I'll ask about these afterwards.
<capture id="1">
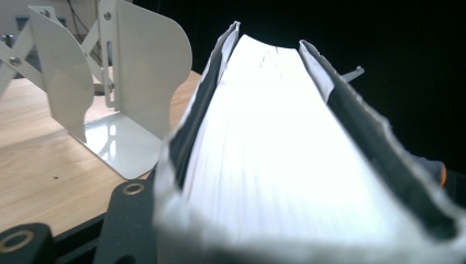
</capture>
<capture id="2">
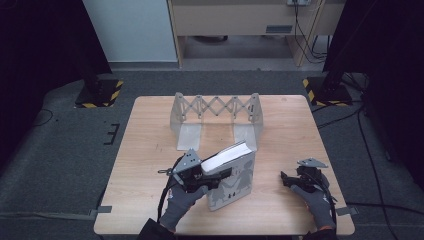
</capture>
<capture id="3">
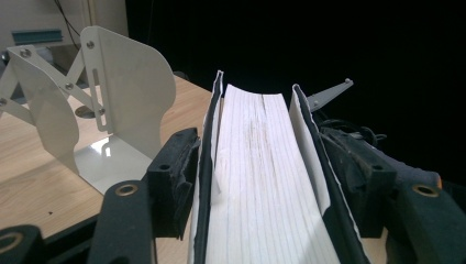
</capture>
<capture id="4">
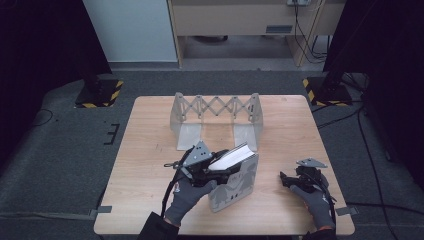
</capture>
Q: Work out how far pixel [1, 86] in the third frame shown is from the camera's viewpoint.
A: 25 cm
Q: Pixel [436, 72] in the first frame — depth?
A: 57 cm
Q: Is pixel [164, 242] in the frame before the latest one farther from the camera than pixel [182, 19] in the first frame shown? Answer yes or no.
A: No
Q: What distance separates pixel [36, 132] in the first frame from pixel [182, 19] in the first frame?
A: 138 cm
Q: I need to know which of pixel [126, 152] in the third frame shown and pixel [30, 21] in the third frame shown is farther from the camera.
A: Pixel [30, 21] in the third frame shown
